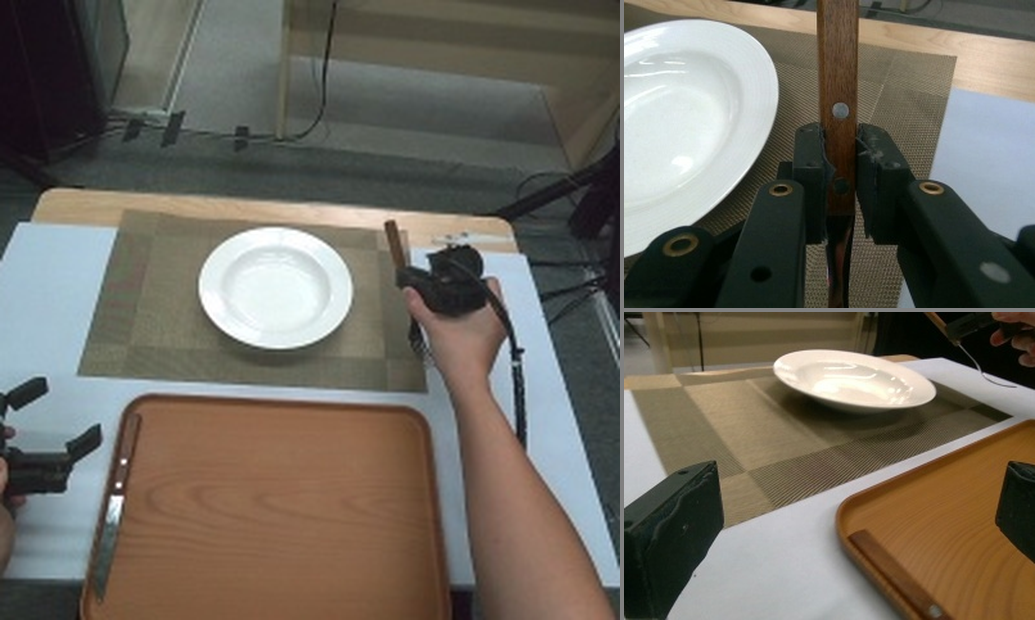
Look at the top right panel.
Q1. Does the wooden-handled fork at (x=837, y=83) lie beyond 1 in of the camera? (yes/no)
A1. Yes

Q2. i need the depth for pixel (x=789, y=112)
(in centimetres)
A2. Estimated at 23.3 cm.

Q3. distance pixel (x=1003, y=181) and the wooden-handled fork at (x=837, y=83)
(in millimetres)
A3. roughly 154 mm

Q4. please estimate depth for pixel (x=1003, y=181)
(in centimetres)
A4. It's 18.8 cm away.

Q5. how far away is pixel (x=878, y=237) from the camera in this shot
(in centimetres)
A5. It's about 8.2 cm away.

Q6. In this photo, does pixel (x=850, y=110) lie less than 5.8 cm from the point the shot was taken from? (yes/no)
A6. No

